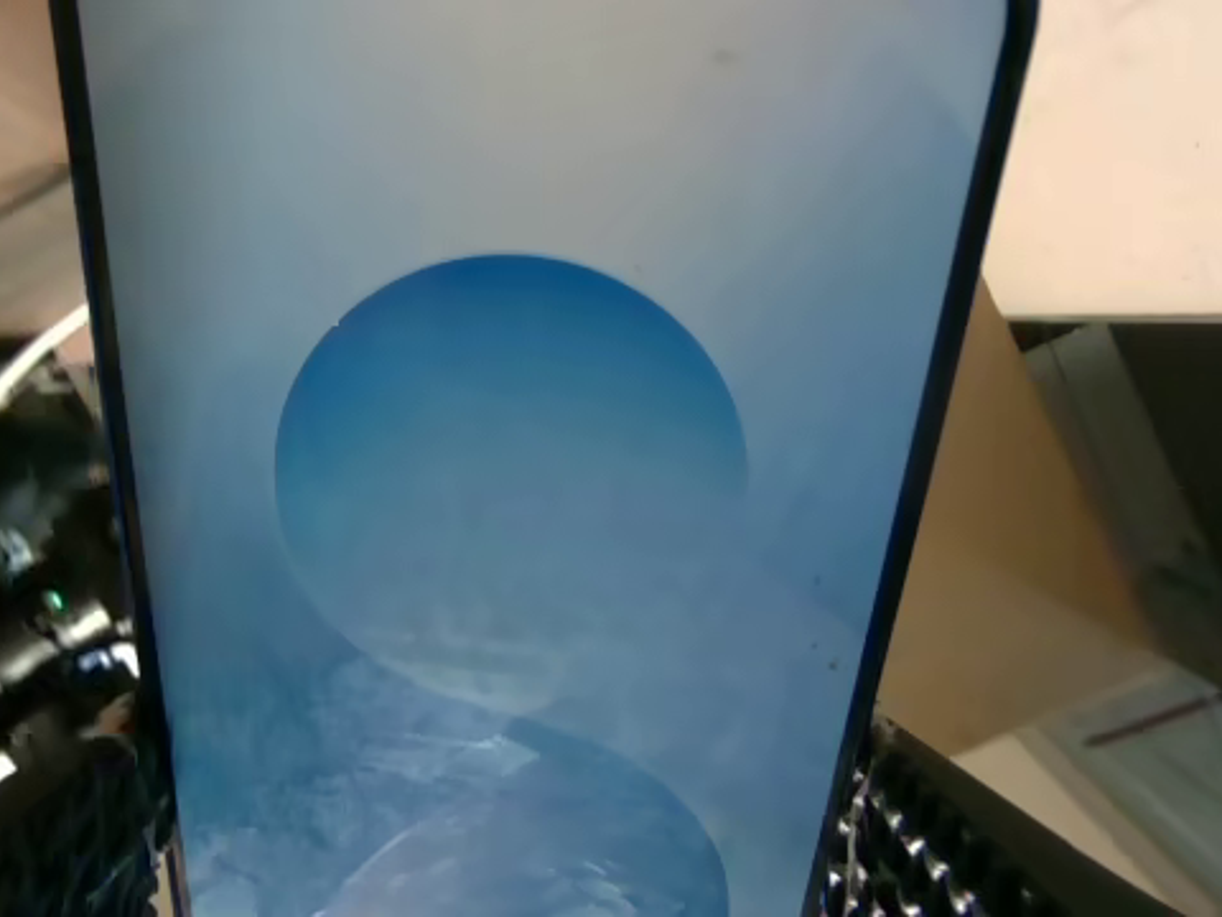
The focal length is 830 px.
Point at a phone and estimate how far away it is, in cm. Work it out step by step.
Location: (533, 253)
Opposite edges: (115, 458), (930, 458)
Span in pixels = 930 - 115 = 815 px
Real span ≈ 7.9 cm
Depth = focal length * real span / span in pixels = 830 * 7.9 / 815 = 8.0 cm
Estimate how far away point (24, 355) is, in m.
0.580
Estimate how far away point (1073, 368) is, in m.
0.846
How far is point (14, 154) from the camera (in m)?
0.358
